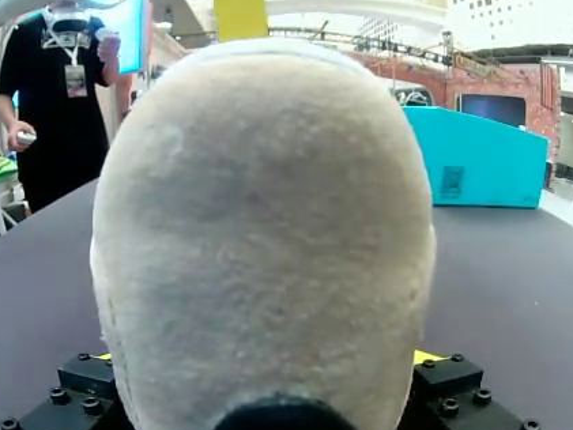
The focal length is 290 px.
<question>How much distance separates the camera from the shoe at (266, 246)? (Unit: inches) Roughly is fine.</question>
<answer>2 inches</answer>
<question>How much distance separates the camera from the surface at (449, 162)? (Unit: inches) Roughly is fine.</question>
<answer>14 inches</answer>
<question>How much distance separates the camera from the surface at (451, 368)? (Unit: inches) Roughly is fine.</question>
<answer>3 inches</answer>
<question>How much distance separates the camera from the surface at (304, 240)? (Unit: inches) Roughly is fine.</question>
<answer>2 inches</answer>
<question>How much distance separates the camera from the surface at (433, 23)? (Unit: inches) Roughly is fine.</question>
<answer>159 inches</answer>
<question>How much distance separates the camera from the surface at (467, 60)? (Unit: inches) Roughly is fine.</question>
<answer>170 inches</answer>
